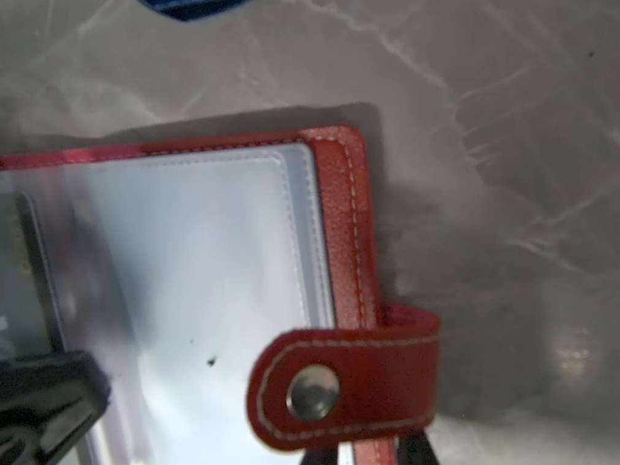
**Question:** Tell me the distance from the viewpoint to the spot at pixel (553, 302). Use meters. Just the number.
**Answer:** 0.090

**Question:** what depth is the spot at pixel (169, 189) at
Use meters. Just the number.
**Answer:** 0.113

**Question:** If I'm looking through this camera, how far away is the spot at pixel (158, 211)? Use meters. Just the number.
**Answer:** 0.116

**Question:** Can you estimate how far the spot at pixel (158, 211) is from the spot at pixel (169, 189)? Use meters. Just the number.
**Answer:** 0.007

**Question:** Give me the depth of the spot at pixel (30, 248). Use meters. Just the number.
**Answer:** 0.132

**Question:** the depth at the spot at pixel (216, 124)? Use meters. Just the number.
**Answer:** 0.104

